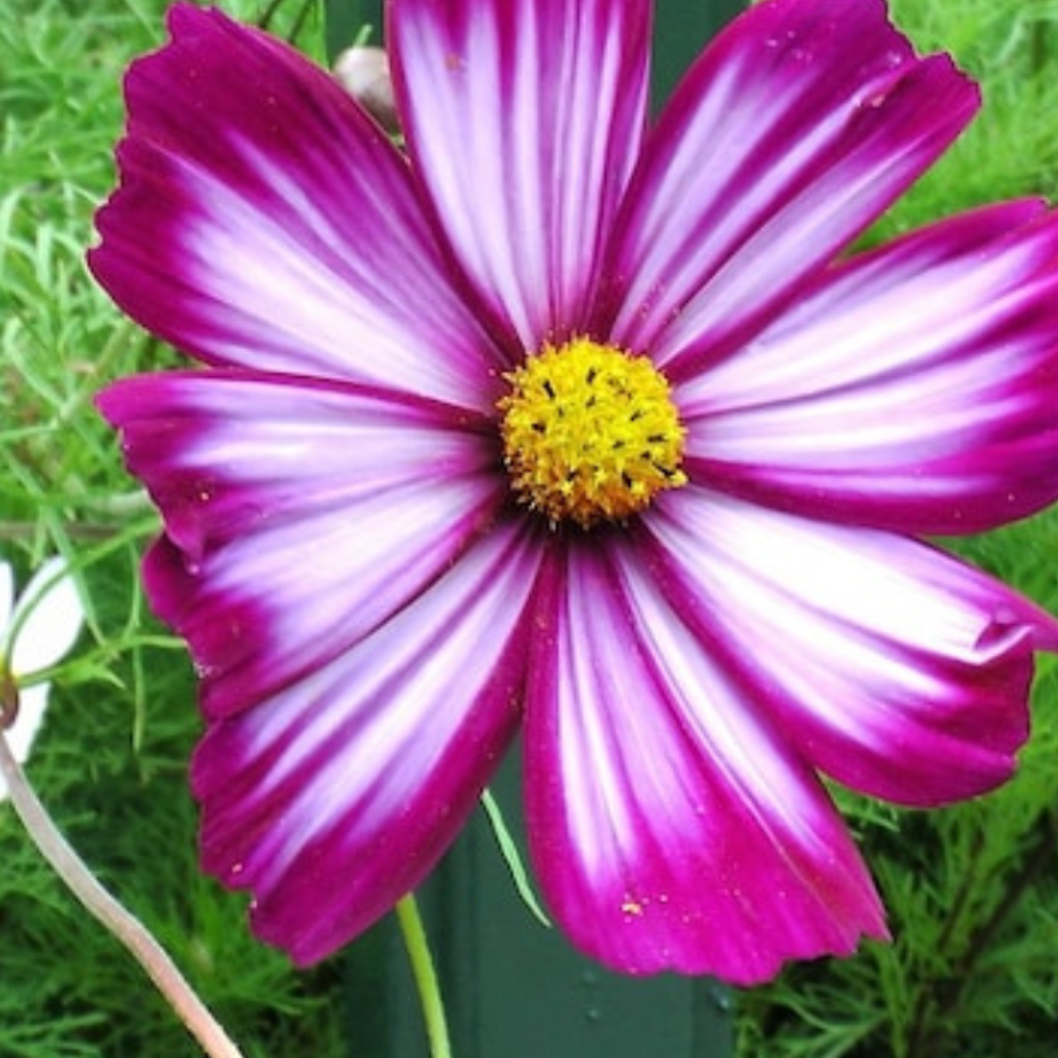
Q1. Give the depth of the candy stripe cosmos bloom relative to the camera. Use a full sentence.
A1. The z-distance from the camera to the candy stripe cosmos bloom is 24.0 cm.

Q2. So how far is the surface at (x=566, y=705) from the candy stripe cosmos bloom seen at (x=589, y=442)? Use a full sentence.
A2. In the real scene, the surface at (x=566, y=705) and the candy stripe cosmos bloom seen at (x=589, y=442) are separated by 1.8 cm, point to point.

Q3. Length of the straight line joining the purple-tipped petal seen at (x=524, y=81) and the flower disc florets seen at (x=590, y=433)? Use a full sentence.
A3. The distance of the purple-tipped petal seen at (x=524, y=81) from the flower disc florets seen at (x=590, y=433) is about 2.6 cm.

